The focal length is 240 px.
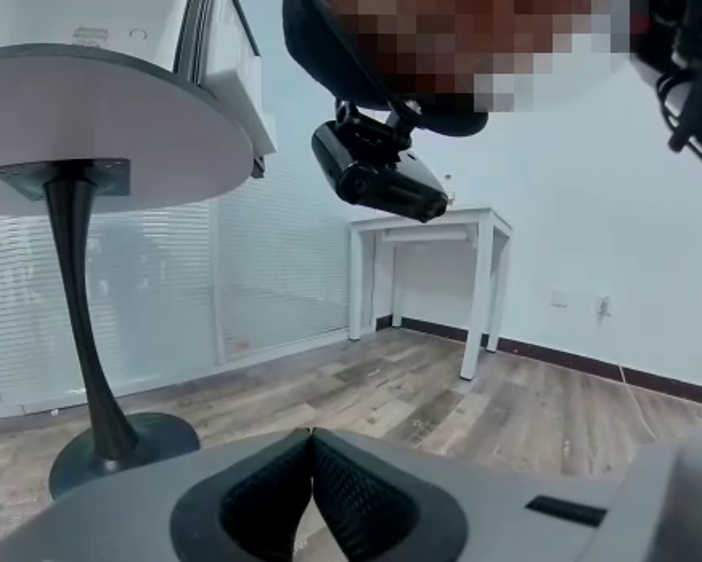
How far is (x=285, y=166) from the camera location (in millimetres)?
1088

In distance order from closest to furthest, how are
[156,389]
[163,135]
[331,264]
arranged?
[163,135], [156,389], [331,264]

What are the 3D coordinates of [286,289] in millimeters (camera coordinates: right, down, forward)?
(-300, 39, 1111)

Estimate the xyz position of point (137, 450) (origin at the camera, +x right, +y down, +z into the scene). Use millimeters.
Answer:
(-490, 395, 351)

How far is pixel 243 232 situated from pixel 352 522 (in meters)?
1.028

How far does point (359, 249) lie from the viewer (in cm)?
138.9

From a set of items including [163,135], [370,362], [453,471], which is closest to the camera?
[453,471]

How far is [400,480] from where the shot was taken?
0.059 m

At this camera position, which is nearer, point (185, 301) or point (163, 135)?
point (163, 135)

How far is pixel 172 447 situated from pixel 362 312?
121.1 cm

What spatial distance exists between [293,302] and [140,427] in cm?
81.5

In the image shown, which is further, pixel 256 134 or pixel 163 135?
pixel 256 134

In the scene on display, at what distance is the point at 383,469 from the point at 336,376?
93.6 centimetres

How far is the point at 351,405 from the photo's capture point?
29.38 inches

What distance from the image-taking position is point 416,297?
5.421 feet

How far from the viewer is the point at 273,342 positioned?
1066 mm

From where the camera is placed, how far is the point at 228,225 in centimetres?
89.5

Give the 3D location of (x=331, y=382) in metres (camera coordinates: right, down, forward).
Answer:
(-0.067, 0.395, 0.888)

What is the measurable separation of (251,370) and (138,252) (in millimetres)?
638

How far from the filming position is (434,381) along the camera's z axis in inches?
37.20

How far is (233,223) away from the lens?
0.910 m

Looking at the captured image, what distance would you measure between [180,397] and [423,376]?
37.67 inches

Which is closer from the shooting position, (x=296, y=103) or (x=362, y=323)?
(x=296, y=103)
